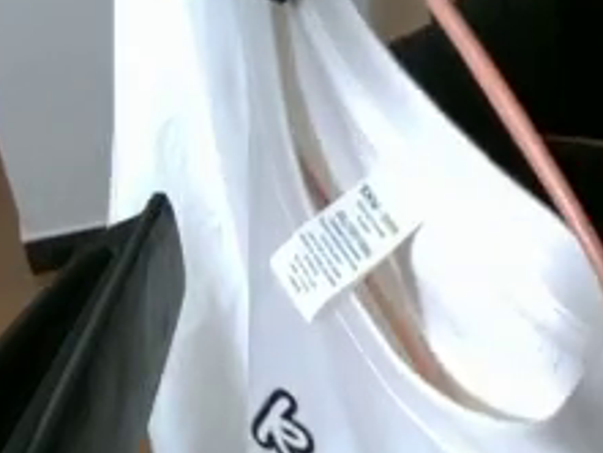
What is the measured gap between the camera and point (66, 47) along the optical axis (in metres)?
1.937

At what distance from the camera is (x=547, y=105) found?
592 millimetres

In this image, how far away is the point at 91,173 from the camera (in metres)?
2.080

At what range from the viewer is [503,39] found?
57.5 cm

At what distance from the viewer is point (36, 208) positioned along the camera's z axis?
210.2cm

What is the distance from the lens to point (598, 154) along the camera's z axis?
601 mm
